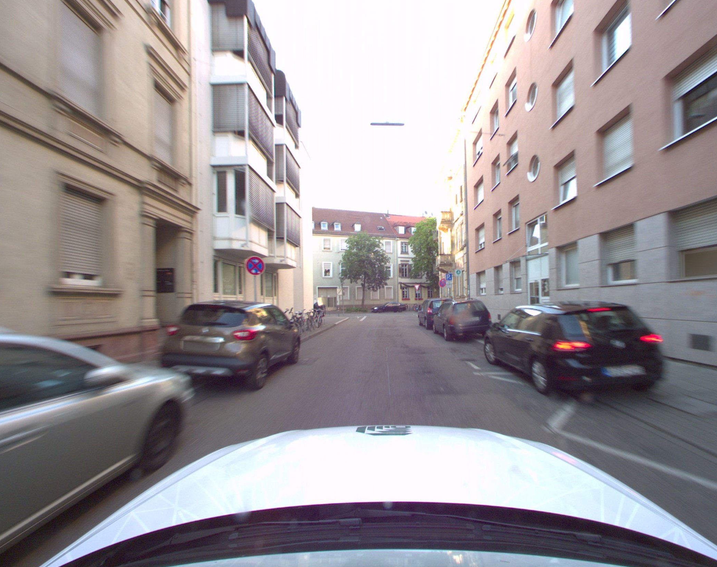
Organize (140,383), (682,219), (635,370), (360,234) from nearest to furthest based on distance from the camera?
(140,383) → (635,370) → (682,219) → (360,234)

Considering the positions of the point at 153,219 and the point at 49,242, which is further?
the point at 153,219

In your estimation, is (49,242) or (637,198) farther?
(637,198)

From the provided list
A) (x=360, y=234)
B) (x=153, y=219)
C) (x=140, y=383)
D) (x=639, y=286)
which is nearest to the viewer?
(x=140, y=383)

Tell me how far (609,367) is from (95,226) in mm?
9924

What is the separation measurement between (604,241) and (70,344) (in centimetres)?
1085

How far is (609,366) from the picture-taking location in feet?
14.5

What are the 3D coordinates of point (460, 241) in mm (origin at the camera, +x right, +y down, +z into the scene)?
(7961, -3185, 25414)

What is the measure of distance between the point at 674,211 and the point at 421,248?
44.4 metres

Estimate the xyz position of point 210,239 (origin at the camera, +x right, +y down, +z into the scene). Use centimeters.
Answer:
(-508, -148, 1203)

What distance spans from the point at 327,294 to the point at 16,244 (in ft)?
154

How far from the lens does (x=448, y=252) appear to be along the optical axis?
2935cm

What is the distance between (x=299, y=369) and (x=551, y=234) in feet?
31.1

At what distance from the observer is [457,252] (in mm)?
26383

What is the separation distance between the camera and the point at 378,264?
4768 cm

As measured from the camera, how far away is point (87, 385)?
261cm

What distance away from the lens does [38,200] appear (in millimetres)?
6255

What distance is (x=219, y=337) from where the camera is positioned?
5.86m

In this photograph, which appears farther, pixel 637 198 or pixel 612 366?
pixel 637 198

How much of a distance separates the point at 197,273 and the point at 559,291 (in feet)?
38.8

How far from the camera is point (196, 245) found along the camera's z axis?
11176 mm

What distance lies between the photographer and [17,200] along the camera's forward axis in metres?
5.91

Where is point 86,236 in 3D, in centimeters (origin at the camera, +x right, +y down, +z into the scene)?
(-558, -93, 732)
